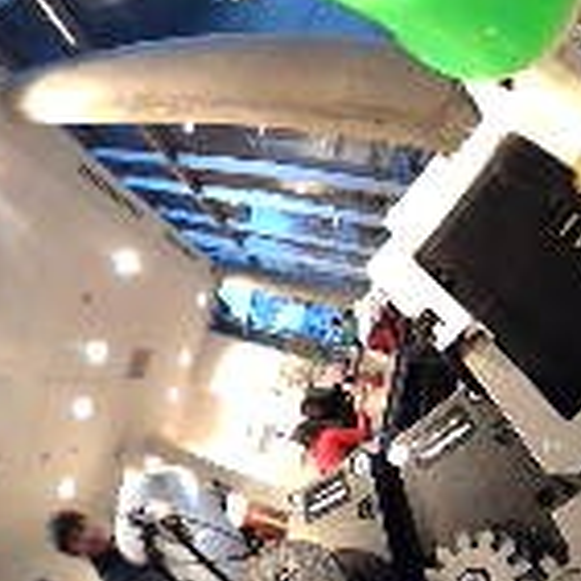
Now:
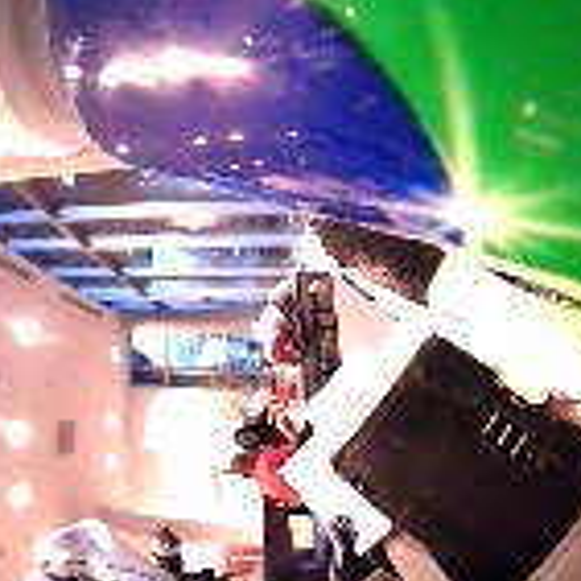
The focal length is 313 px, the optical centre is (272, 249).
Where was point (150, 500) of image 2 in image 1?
[205, 441]
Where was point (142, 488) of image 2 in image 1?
[199, 427]
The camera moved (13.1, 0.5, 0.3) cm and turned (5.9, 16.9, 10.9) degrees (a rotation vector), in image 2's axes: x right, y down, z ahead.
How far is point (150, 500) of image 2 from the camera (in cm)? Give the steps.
In image 1: (205, 441)
Lens distortion: too large to triangulate
Depth ≈ 455.0 cm
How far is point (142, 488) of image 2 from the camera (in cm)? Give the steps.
In image 1: (199, 427)
Lens distortion: too large to triangulate
Depth ≈ 467.6 cm
